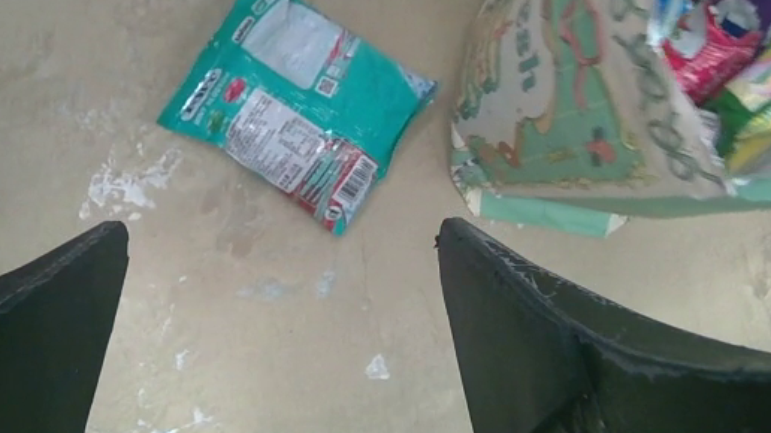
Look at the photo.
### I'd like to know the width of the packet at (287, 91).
14.5 cm

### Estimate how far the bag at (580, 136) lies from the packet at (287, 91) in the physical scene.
18.8 cm

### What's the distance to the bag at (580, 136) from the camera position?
26.5 cm

